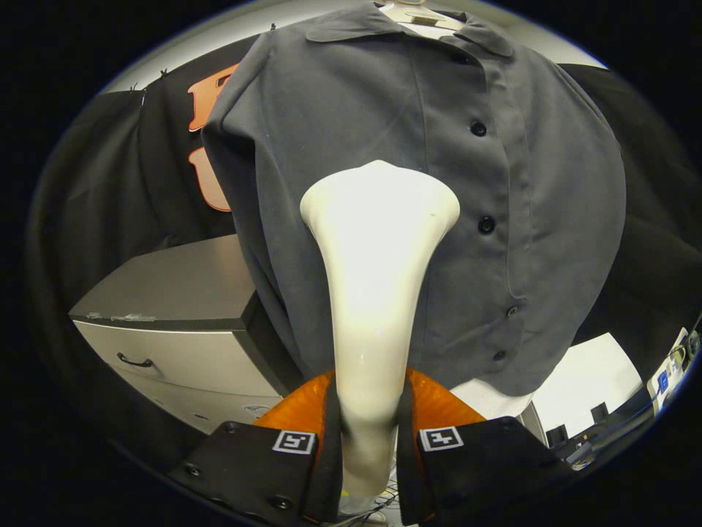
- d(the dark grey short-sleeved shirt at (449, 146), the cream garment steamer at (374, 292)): 152 mm
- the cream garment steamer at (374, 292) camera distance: 111 mm
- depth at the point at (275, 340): 265 mm
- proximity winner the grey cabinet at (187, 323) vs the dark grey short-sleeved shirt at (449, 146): the dark grey short-sleeved shirt
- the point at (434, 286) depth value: 197 mm
